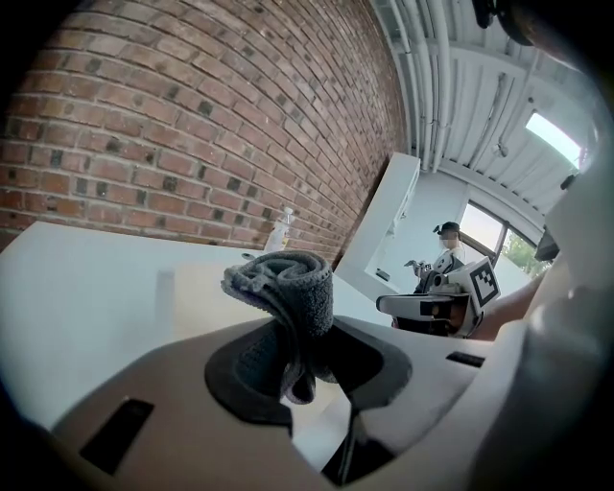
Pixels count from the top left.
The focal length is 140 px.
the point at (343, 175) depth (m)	0.86
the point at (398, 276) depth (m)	1.95
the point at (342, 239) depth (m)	1.32
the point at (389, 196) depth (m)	1.15
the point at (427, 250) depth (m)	1.80
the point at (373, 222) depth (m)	1.22
